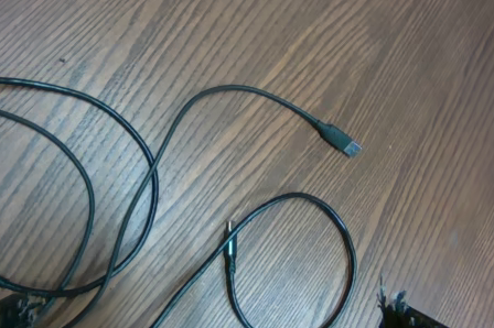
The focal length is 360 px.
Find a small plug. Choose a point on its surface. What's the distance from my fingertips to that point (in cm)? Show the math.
Where the fingertips would meet: pixel (208, 316), depth ≈ 9.5 cm
Small plug: pixel (332, 133), depth ≈ 33.1 cm
Forward = object depth − fingertip depth = 33.1 − 9.5 = 23.6 cm
Right of the fingertips ≈ 11.2 cm
Down from the fingertips ≈ -8.6 cm
Total distance = √(forward² + right² + down²) = √(23.6² + 11.2² + (-8.6)²) = 27.5 cm
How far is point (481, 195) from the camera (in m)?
0.387
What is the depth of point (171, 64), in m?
0.301
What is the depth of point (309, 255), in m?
0.322
